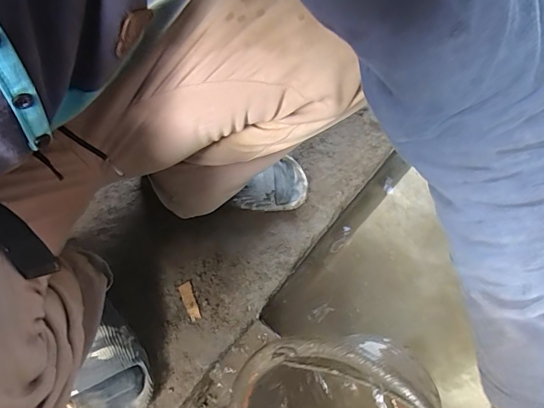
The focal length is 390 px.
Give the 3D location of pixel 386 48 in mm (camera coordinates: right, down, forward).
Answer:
(62, -84, 212)

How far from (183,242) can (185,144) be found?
1.035ft

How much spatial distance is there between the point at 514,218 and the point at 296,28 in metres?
0.181

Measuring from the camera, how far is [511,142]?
23.2cm

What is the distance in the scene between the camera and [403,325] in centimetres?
68.4

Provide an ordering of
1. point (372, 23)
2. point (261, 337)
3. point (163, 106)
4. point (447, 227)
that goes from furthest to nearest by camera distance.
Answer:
1. point (261, 337)
2. point (163, 106)
3. point (447, 227)
4. point (372, 23)

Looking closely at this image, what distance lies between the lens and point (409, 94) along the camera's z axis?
9.20 inches

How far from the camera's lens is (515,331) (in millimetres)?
261

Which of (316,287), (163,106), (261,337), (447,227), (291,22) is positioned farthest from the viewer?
(316,287)

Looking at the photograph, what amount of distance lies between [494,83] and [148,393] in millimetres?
533

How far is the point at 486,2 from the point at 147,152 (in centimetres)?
30.1

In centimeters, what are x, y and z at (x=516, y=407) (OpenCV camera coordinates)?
(17.0, 14.1, 27.2)

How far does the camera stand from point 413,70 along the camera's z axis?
22.0cm

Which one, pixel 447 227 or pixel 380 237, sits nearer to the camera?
pixel 447 227

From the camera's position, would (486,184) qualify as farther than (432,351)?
No

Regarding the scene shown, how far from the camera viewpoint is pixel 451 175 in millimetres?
272

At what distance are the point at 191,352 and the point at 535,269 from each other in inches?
18.32

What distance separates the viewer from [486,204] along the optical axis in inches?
9.95

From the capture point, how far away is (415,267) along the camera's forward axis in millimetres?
720

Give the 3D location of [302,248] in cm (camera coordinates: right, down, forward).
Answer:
(5.0, 7.3, 64.6)

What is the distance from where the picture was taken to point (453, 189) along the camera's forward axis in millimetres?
272

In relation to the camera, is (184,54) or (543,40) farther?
(184,54)

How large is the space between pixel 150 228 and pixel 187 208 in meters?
0.097
